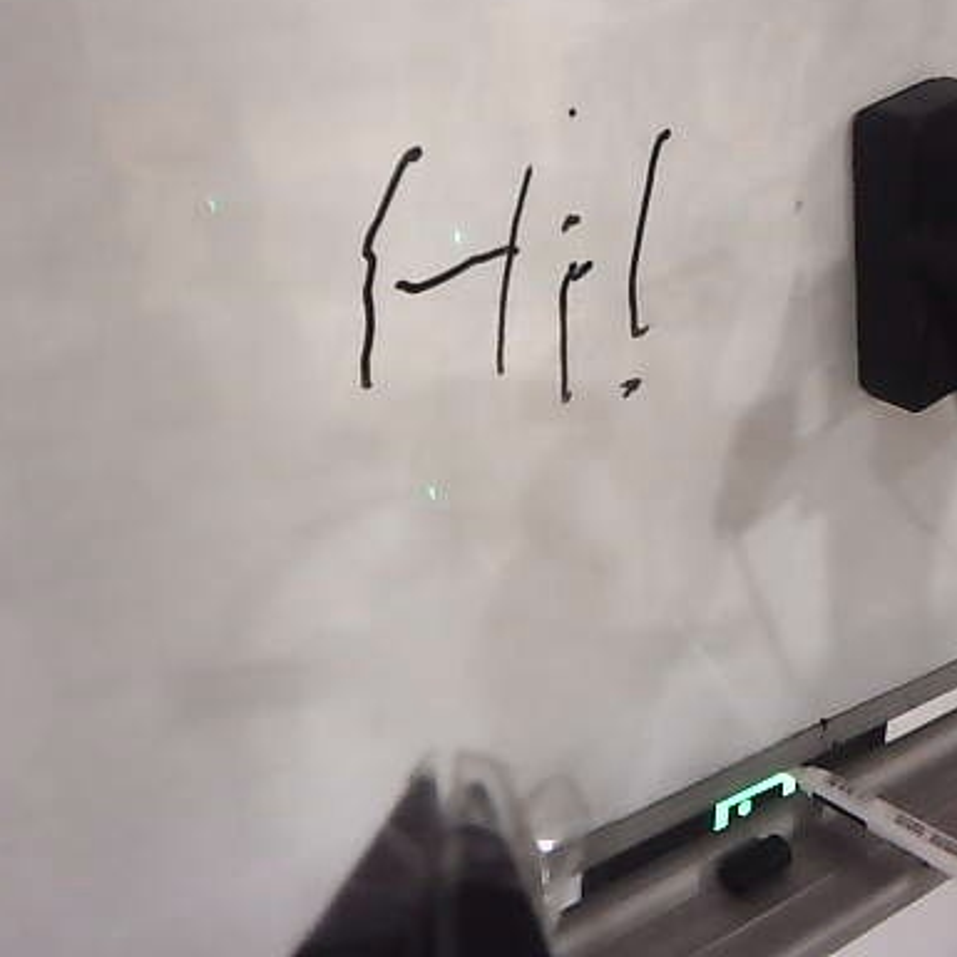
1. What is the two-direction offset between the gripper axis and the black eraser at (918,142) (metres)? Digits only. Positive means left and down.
-0.136, 0.046
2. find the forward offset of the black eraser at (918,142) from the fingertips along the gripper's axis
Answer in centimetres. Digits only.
32.5
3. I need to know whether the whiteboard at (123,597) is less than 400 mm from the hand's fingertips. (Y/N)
Y.
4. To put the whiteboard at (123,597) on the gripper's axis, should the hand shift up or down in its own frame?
down
